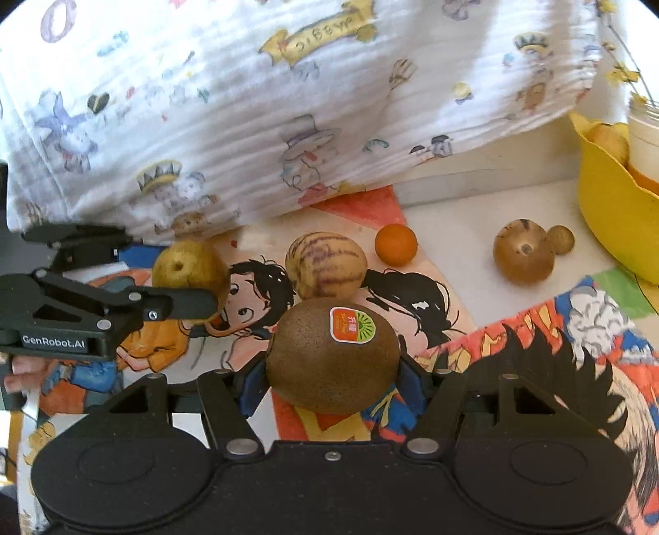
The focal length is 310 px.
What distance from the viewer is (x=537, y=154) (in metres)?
0.26

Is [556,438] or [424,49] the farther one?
[424,49]

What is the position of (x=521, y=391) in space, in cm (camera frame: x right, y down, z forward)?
(5.4, 3.1, 7.3)

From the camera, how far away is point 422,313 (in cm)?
20.5

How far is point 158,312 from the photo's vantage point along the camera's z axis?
140 mm

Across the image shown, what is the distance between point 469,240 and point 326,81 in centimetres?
17.3

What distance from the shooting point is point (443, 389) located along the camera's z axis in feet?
0.28

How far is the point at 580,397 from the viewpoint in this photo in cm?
14.1

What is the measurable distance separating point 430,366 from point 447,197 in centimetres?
18.2

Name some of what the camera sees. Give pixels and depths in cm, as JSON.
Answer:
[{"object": "small orange", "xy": [396, 244], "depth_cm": 22.5}, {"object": "brown kiwi", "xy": [332, 356], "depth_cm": 11.6}, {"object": "striped melon-like fruit", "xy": [325, 266], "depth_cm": 19.0}, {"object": "brown round fruit", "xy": [523, 257], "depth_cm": 18.9}]

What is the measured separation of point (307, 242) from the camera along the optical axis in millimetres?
206

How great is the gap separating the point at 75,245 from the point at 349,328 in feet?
0.64

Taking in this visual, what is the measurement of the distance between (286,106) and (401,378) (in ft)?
0.54

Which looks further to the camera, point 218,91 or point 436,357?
point 436,357

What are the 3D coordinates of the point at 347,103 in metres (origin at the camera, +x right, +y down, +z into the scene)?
(0.009, -0.116, 0.173)

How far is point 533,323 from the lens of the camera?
18.4 centimetres

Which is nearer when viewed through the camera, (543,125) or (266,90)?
(266,90)

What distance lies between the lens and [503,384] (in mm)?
79
